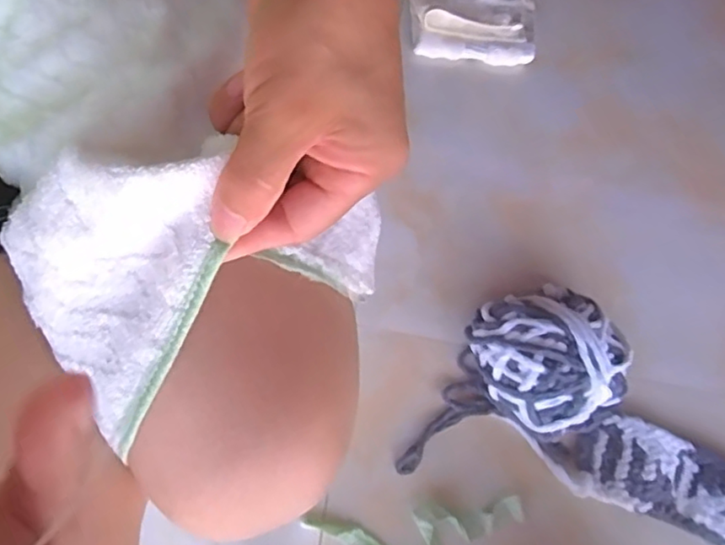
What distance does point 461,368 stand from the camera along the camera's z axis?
66.9 centimetres

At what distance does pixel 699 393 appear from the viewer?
71.4cm

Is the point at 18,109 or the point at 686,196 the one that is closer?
the point at 18,109

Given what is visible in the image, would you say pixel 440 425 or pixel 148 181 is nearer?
pixel 148 181

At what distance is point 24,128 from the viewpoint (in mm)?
247

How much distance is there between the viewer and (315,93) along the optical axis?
184 millimetres

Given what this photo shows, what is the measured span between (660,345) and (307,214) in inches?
24.42

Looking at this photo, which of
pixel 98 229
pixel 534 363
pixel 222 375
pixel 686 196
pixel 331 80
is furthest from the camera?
pixel 686 196

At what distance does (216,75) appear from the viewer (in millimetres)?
236

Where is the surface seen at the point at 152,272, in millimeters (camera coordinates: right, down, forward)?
(-82, -1, 225)

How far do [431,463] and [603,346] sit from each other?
20.5cm

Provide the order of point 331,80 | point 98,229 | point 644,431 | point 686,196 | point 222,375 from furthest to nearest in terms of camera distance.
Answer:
1. point 686,196
2. point 644,431
3. point 222,375
4. point 98,229
5. point 331,80

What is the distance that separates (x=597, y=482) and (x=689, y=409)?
137mm

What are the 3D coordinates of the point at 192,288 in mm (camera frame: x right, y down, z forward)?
(-64, 5, 218)

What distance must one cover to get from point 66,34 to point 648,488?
0.66 m

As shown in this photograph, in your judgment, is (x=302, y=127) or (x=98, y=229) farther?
(x=98, y=229)

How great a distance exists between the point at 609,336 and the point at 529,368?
0.305ft

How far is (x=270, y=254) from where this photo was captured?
24.6 cm

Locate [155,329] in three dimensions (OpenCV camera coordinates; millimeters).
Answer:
(-81, 21, 227)

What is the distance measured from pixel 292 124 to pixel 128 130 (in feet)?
0.24

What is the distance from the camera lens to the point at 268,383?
23.6cm

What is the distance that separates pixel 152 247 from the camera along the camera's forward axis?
0.22 metres

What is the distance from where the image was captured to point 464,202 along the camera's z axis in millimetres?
716
